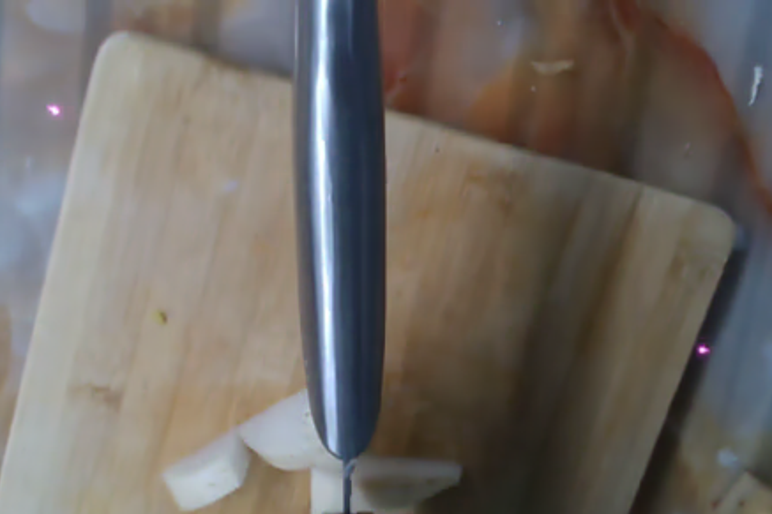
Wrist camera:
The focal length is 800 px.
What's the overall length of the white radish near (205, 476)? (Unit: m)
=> 0.031m
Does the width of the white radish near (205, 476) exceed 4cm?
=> nope
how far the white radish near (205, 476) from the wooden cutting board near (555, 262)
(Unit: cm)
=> 14.7cm
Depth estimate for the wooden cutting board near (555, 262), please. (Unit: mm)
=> 288mm
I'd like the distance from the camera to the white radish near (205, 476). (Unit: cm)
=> 28.6cm
